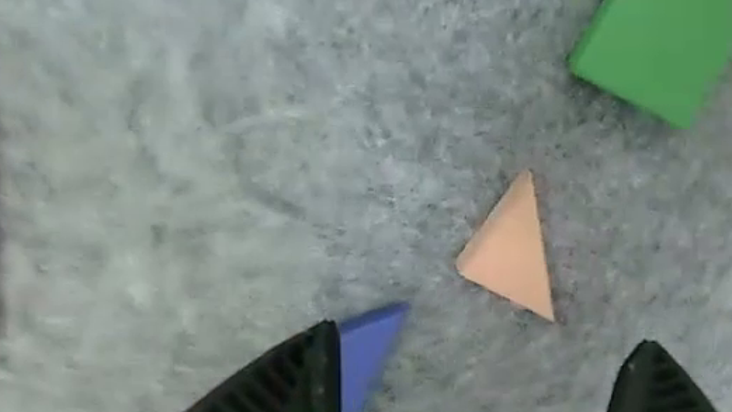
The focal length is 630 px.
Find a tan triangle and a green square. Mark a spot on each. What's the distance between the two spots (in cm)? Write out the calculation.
Tan triangle: at (502, 259), depth: about 18.6 cm
Green square: at (666, 30), depth: about 16.7 cm
Gap in the image plane: about 7.3 cm
Depth gap = 18.6 - 16.7 = 1.9 cm
Total distance = sqrt(gap in the image plane^2 + depth gap^2) = sqrt(7.3^2 + 1.9^2) = 7.5 cm
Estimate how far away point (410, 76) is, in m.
0.175
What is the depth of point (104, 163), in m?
0.178
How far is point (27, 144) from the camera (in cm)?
17.5
